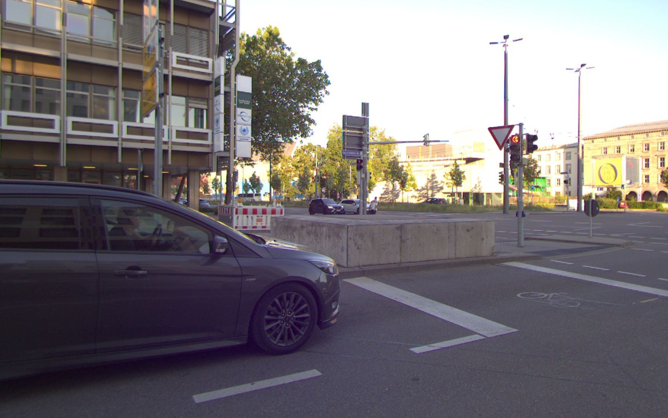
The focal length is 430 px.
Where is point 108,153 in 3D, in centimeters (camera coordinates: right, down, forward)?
(-1209, -285, 2265)

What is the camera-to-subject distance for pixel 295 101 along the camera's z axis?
122 ft

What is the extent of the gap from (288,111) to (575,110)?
3068 cm

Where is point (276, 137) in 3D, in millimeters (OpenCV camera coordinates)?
(-6363, -7526, 46325)

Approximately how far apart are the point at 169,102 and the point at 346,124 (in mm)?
11685

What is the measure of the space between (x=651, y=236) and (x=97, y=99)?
1167 inches

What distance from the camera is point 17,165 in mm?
26062

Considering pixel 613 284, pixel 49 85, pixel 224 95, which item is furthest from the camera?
pixel 224 95

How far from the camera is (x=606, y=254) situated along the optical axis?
33.8 ft

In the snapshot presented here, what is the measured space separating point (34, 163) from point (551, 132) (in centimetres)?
4245

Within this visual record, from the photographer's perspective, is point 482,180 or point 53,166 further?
point 482,180

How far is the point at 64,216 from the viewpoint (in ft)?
10.1

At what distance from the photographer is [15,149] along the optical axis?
803 inches

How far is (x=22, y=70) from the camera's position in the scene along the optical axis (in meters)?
20.4

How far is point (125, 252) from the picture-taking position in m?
3.74

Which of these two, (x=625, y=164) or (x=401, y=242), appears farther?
(x=625, y=164)

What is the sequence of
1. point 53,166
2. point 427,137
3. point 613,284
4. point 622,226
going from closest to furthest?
point 613,284
point 622,226
point 53,166
point 427,137

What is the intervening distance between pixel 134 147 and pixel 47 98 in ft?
27.7

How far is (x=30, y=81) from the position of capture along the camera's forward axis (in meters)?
20.6

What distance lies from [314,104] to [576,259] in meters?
27.9

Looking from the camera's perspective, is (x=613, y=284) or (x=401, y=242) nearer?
(x=613, y=284)

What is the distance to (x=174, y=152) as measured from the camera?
80.6 feet

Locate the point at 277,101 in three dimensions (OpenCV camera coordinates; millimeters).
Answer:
(-4618, -8478, 34621)
